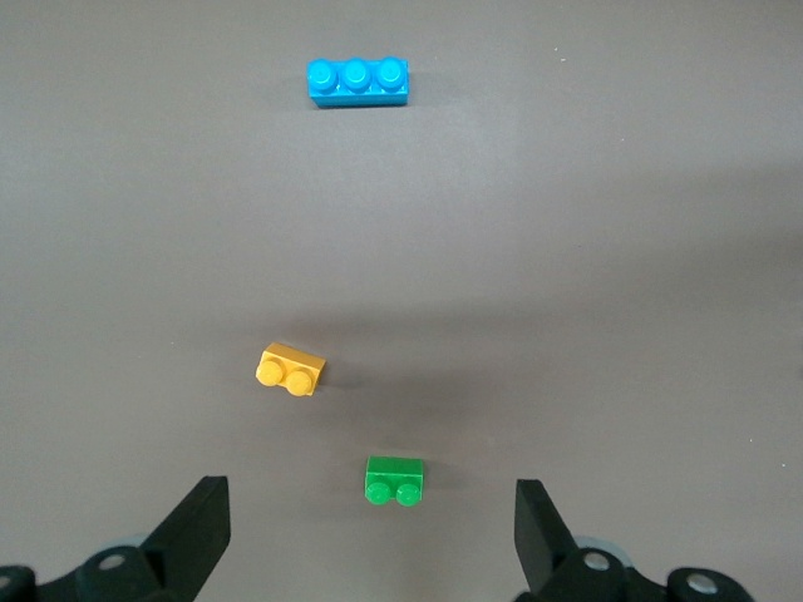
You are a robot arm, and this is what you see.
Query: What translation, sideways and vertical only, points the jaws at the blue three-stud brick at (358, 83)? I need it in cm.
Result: left by 3.4, then up by 24.2
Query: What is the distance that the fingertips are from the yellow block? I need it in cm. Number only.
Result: 35.4
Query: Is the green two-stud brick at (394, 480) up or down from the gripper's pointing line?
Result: down
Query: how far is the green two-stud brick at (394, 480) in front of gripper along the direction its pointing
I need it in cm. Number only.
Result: 35.0
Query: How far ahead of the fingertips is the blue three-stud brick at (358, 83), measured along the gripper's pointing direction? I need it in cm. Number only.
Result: 30.5
